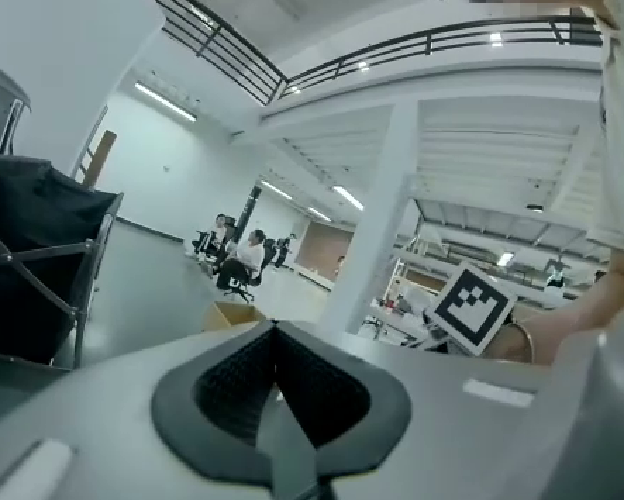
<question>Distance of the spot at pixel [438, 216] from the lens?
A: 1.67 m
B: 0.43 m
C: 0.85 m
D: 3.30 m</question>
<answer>A</answer>
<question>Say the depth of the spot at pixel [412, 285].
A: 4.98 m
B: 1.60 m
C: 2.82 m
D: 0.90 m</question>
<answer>B</answer>
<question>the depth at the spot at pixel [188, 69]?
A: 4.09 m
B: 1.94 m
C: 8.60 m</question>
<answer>B</answer>
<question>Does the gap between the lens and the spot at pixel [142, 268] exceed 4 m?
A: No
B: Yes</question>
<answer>A</answer>
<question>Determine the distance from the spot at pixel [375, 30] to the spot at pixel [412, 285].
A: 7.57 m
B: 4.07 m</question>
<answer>B</answer>
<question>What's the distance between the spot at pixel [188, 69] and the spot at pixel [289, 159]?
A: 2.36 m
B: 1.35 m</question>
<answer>A</answer>
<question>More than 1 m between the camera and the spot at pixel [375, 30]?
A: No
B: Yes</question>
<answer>B</answer>
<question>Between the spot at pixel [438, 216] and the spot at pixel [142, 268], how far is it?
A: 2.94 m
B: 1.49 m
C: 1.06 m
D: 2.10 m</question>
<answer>A</answer>
